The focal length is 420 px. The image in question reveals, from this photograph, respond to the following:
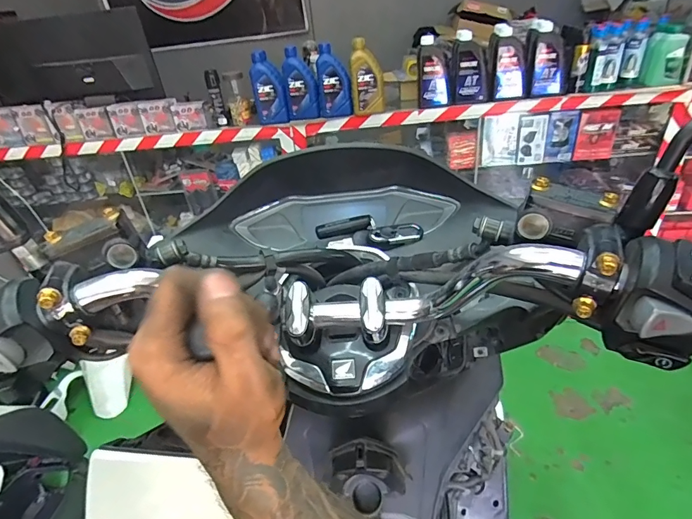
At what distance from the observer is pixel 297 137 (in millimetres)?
1549

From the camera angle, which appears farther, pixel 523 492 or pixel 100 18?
pixel 100 18

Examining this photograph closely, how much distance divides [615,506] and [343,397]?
1.38m

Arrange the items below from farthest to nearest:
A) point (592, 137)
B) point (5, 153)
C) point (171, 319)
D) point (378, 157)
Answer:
point (5, 153)
point (592, 137)
point (378, 157)
point (171, 319)

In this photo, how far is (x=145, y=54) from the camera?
1666 millimetres

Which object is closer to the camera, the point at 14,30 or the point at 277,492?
the point at 277,492

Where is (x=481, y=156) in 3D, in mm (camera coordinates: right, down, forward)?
(509, -387, 1565)

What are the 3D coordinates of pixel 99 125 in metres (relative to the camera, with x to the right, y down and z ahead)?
(-0.939, -0.512, 1.586)

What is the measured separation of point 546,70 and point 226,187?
123.6cm

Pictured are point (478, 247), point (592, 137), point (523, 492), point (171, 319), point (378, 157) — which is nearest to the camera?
point (171, 319)

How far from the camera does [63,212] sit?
6.889ft

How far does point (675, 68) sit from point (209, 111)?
63.51 inches

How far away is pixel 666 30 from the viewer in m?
1.30

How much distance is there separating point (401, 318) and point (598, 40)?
1.45 metres

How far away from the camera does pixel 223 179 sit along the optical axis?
66.35 inches

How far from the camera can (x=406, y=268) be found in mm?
367

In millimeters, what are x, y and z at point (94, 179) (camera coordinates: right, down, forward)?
(-1039, -331, 1724)

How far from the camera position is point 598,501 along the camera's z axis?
4.265 feet

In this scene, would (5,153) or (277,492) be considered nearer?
(277,492)

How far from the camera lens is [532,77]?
1.38m

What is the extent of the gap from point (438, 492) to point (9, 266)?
1903mm

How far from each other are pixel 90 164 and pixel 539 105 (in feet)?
5.62

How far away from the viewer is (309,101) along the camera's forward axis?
1485 millimetres
